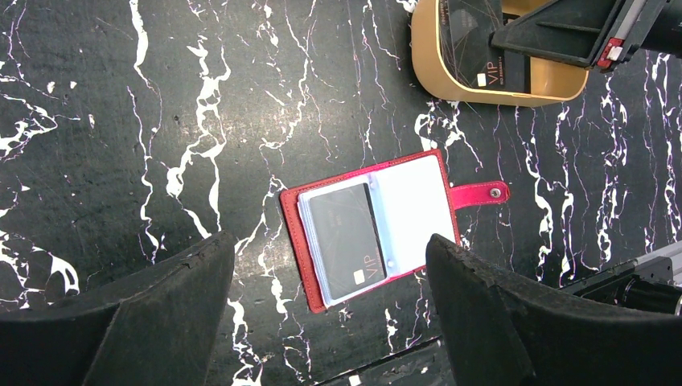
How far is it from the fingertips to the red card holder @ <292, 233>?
Distance is 128 mm.
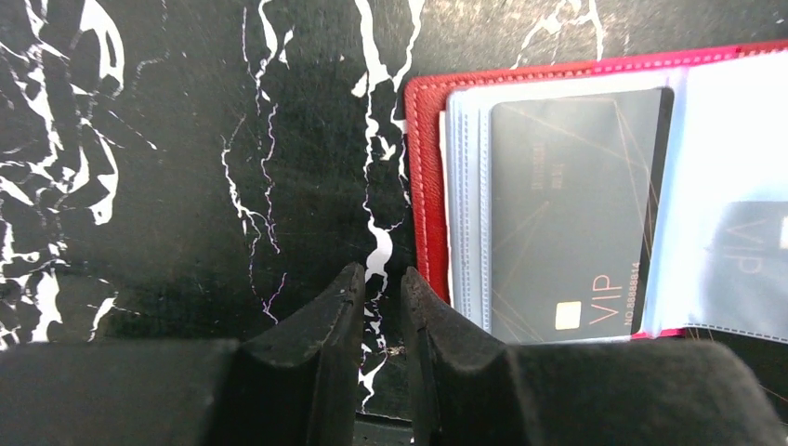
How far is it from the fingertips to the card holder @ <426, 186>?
Distance is 37 mm.
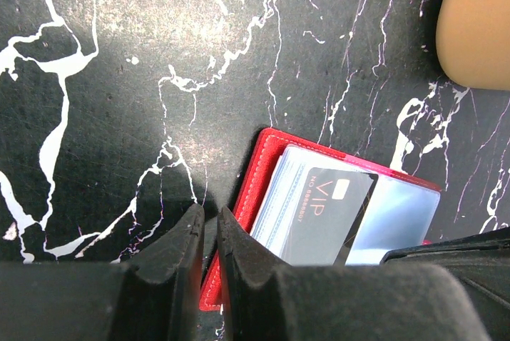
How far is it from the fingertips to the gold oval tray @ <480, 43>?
Distance is 153 mm.
